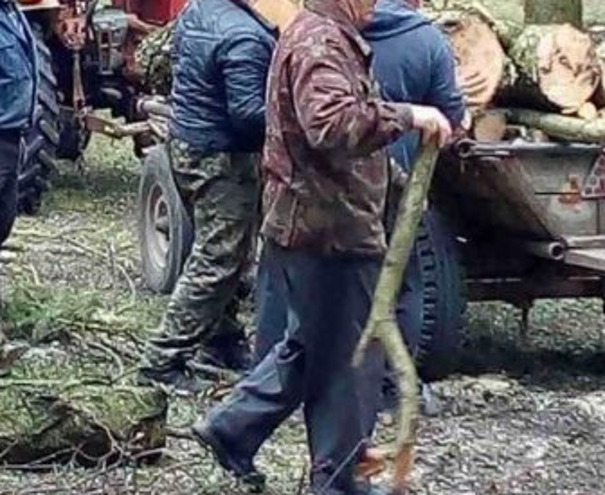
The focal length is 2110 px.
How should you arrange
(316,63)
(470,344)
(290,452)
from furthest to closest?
(470,344) → (290,452) → (316,63)

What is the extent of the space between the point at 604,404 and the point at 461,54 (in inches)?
57.0

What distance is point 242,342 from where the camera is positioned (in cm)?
837

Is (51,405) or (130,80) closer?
(51,405)

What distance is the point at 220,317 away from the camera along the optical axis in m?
8.15

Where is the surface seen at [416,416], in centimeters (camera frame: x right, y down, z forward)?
(34, 51, 637)

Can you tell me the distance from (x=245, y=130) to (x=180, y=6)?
12.9ft

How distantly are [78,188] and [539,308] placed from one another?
3681 mm

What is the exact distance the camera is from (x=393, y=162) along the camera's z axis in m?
7.43

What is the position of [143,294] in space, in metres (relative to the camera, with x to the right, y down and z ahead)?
(-0.74, 0.22, 9.82)

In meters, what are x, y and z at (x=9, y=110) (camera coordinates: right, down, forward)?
(-1.17, -0.55, 8.39)

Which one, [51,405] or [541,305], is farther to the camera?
[541,305]

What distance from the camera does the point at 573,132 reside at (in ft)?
26.5

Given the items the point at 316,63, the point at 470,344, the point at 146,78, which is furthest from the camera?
the point at 146,78

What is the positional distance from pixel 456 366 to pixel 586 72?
129 centimetres

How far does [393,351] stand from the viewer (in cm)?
626

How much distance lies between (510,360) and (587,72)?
1.36 metres

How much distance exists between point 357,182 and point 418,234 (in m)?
1.69

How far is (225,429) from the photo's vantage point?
6633 mm

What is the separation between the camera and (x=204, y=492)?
21.9 ft

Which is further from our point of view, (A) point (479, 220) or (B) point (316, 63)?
(A) point (479, 220)

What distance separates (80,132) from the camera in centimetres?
1217

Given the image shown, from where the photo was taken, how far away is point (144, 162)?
10.2m
